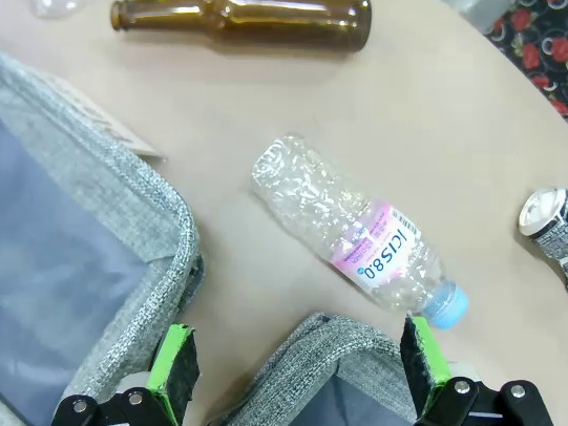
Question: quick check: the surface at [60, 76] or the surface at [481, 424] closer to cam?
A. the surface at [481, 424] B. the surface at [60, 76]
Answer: A.

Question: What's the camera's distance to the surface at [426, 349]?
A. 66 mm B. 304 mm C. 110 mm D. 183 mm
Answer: C.

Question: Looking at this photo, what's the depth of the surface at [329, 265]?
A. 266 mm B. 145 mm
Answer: A.

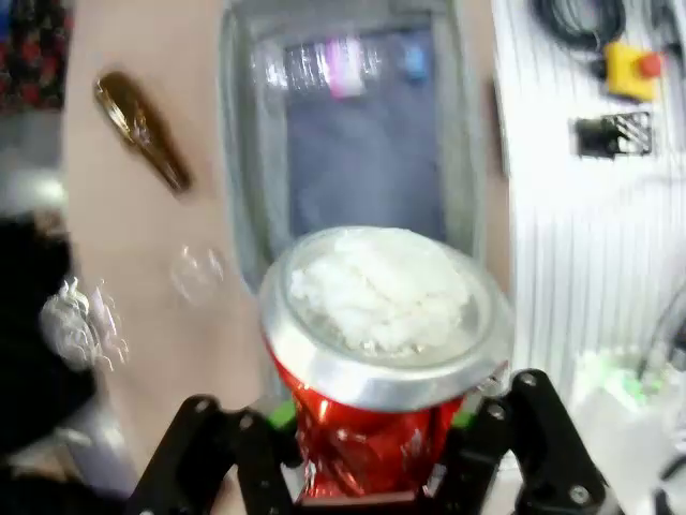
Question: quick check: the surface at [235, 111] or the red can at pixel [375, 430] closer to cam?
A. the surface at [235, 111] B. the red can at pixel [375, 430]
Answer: B.

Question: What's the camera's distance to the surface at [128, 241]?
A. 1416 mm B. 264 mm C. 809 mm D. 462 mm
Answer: D.

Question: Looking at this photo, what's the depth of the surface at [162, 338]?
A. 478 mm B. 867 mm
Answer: A.

